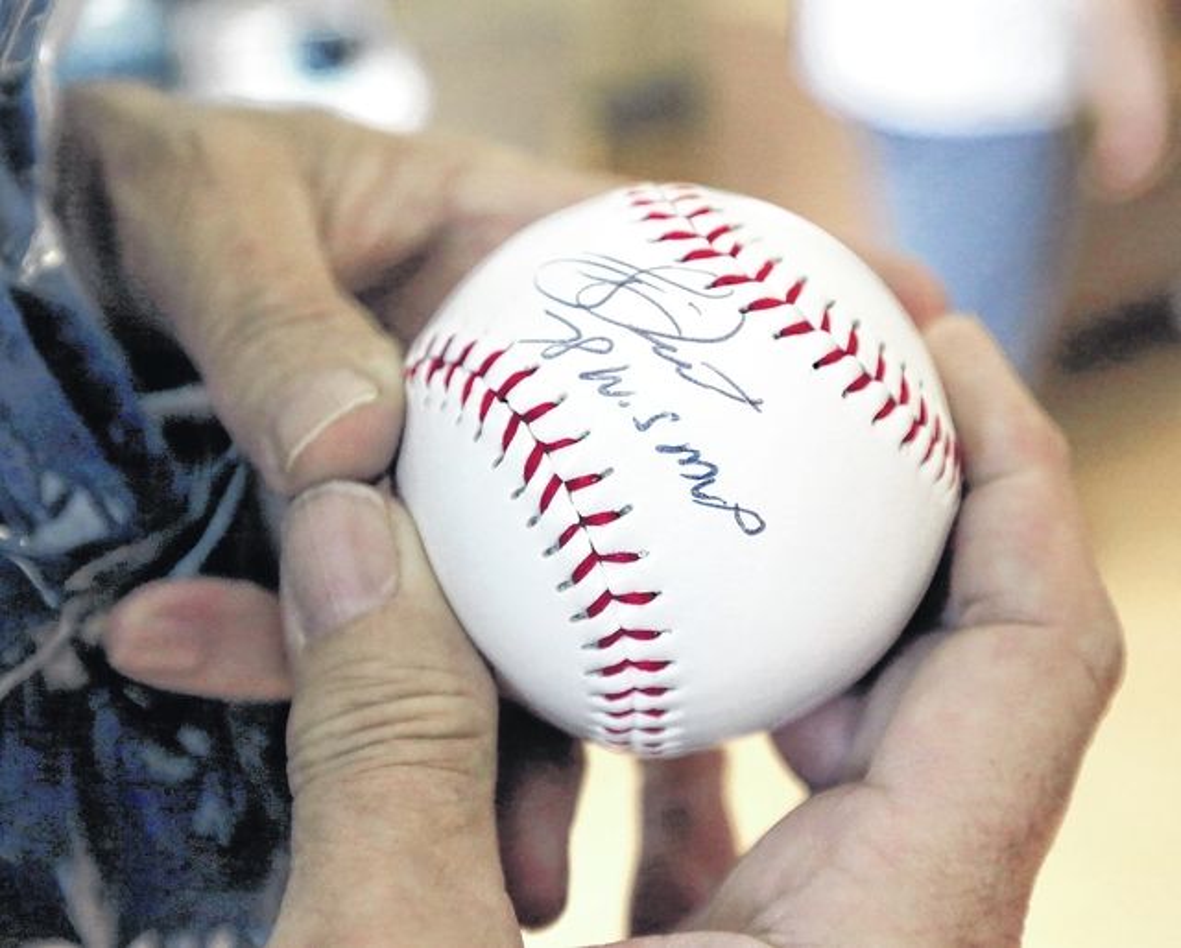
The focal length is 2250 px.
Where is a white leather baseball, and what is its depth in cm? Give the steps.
Location: (679, 467)
Endpoints: (558, 213), (790, 716)
Size in the image = √((790 − 558)² + (716 − 213)²) = 554 px
True size ≈ 7.3 cm
Distance = focal length × true size ÷ size in the image = 2250 × 7.3 ÷ 554 = 29.6 cm
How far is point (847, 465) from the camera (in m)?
0.295
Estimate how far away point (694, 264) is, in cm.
30.2
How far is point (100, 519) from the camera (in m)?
0.334
